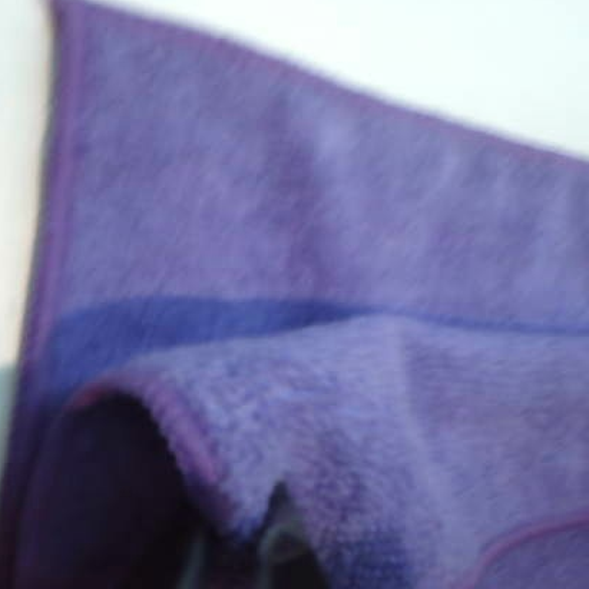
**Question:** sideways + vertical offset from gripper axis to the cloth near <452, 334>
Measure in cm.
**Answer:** right 4.7 and down 2.2

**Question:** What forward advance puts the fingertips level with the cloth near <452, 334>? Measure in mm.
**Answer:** 71

